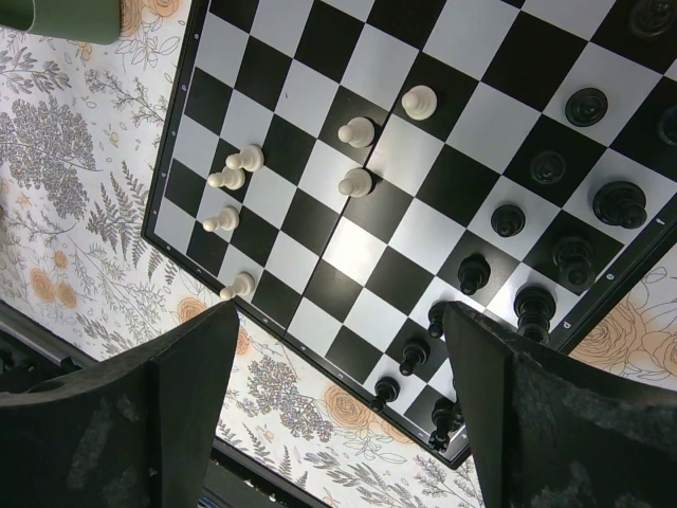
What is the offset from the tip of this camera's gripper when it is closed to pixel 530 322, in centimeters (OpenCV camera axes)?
(8.5, 0.9, 3.4)

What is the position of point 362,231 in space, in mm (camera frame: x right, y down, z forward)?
(11, -16, 240)

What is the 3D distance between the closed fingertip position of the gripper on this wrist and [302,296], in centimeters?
12.6

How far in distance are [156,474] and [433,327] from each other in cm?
15.6

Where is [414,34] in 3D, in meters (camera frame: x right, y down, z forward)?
(0.034, -0.107, 0.197)

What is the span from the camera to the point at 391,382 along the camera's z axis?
260 mm

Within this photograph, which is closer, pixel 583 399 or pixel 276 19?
pixel 583 399

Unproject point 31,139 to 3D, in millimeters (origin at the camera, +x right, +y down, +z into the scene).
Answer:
(-283, -108, 372)

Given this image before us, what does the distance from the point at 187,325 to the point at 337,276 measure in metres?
0.14

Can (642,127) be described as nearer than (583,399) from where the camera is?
No

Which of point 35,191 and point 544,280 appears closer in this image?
point 544,280

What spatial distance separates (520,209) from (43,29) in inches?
11.66

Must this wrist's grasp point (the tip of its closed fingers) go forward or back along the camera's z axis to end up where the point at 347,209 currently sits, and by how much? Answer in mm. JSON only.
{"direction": "forward", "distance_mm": 91}

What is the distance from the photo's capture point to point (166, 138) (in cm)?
28.3

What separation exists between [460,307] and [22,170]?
1.448 feet

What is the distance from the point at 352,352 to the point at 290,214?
98mm

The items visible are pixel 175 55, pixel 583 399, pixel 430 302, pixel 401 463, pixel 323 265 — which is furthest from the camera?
pixel 401 463

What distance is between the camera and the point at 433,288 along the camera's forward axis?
0.23 meters

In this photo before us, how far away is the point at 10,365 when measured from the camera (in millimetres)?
503

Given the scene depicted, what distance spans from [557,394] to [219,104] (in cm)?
24.8

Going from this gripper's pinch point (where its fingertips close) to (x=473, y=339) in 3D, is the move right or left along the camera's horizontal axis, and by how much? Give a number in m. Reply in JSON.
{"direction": "right", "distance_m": 0.039}

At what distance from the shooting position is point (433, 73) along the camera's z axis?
199 millimetres

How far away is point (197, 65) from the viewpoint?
0.25 meters

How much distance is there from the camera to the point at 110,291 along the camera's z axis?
15.30 inches

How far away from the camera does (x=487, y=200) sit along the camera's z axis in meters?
0.21

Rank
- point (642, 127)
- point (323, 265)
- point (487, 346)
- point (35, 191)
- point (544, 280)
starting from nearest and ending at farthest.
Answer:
point (487, 346) → point (642, 127) → point (544, 280) → point (323, 265) → point (35, 191)

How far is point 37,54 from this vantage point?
33.6 cm
